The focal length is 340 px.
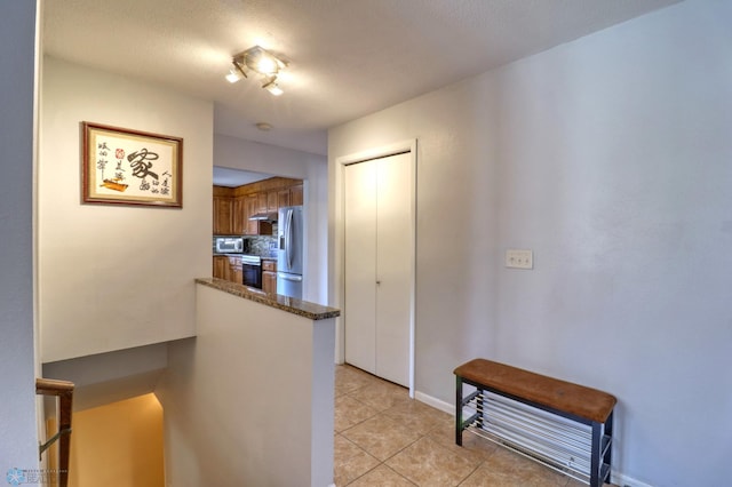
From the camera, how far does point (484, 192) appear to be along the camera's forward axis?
7.58 feet

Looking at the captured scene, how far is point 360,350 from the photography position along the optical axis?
3.29 meters

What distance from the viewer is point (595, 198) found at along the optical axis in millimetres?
1855

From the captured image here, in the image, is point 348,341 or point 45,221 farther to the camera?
point 348,341

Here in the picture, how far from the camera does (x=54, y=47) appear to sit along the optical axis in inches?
80.7

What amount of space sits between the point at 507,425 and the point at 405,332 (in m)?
1.00

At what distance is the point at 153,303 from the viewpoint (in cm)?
263

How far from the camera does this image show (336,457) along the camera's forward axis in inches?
79.0

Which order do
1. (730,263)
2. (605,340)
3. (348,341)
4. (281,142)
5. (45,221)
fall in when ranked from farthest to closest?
(281,142), (348,341), (45,221), (605,340), (730,263)

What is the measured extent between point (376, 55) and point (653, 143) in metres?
1.58

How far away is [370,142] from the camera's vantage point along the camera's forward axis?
3.11 metres

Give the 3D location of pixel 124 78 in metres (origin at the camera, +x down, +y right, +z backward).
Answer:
(-1.20, -1.75, -2.44)

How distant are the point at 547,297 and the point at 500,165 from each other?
0.89m

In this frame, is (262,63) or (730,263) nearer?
(730,263)

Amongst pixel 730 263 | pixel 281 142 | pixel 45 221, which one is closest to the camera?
pixel 730 263

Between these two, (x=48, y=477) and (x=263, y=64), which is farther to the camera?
(x=263, y=64)

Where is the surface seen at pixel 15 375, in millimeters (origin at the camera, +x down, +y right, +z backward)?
(258, -685, -658)

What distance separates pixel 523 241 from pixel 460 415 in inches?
45.5

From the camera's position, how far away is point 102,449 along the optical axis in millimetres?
4094

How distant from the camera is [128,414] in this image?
165 inches

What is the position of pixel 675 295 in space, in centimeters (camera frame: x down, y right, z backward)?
(25, 149, -162)

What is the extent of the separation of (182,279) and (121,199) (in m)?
0.74

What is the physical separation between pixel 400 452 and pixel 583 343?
125 centimetres
